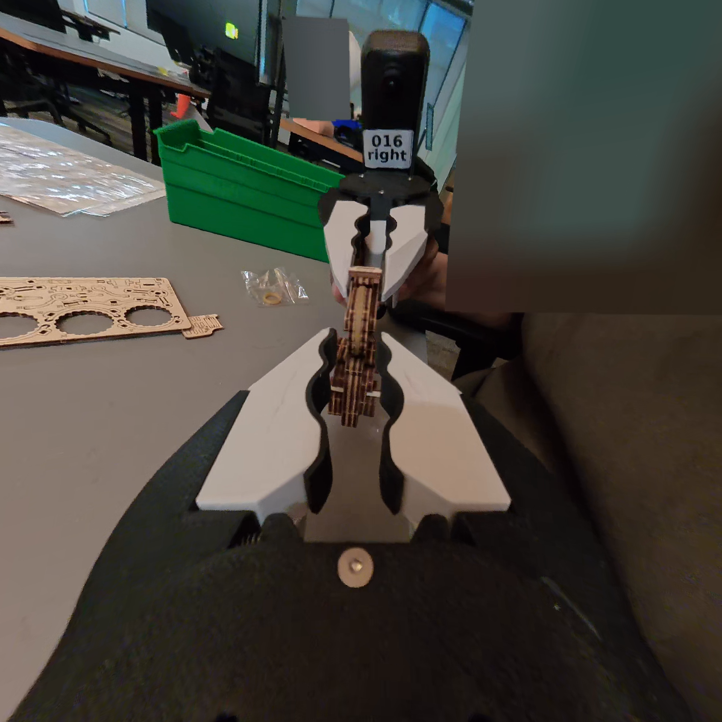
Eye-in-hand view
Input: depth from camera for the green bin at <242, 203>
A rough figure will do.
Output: 41 cm.
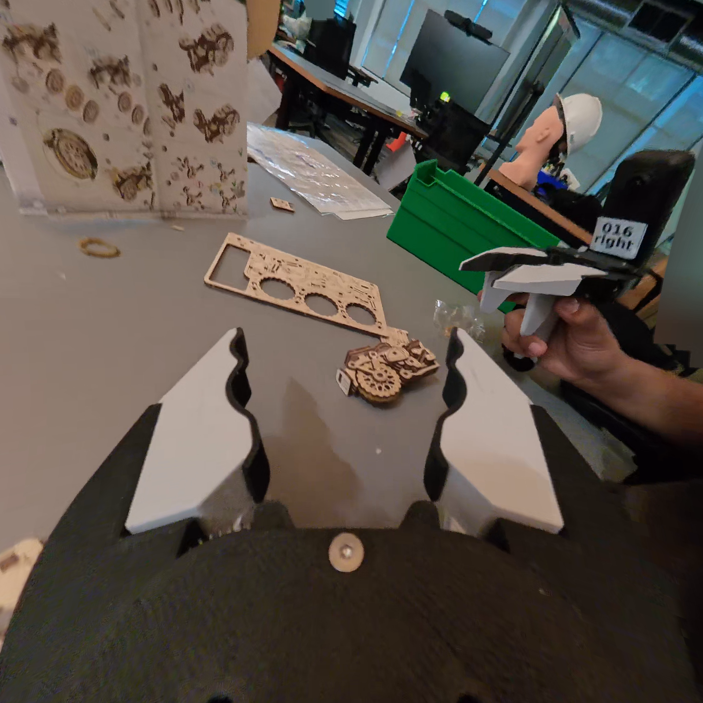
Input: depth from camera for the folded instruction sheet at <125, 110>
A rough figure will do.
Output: 21 cm.
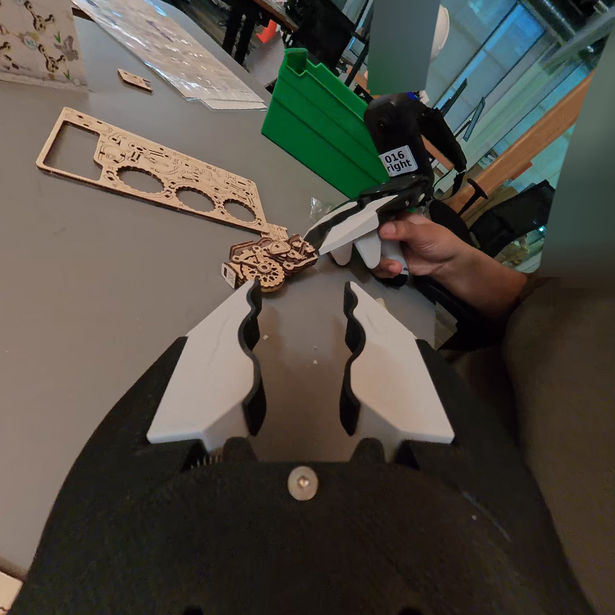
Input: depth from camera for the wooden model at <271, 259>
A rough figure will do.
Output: 21 cm.
